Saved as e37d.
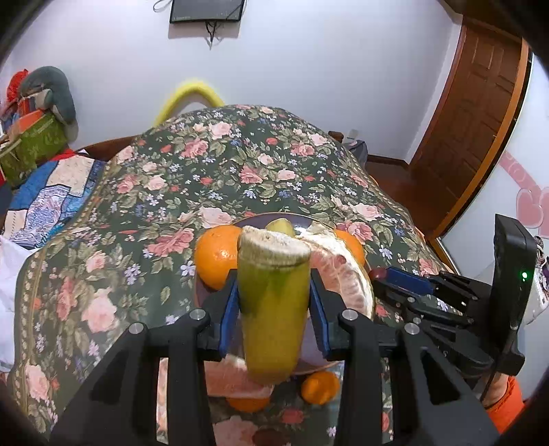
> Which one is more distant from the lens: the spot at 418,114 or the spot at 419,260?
The spot at 418,114, it's more distant.
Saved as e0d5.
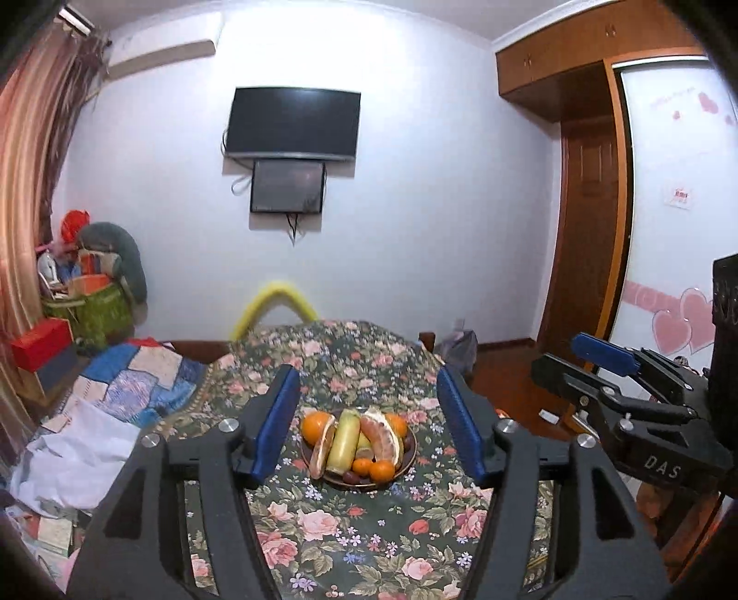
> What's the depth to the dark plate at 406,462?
1.3 feet from the camera.
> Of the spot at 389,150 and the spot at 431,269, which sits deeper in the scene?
It would be the spot at 431,269.
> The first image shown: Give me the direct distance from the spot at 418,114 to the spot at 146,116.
7.7 feet or so.
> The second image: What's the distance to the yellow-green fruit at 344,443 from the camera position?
I'd say 1.3 feet.
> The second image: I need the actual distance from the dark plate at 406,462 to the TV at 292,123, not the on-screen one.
The distance is about 5.2 feet.
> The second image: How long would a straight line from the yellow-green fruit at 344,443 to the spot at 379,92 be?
About 5.9 feet.
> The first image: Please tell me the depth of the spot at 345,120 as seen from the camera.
That's 4.9 feet.
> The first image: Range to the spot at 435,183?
5.2 feet from the camera.
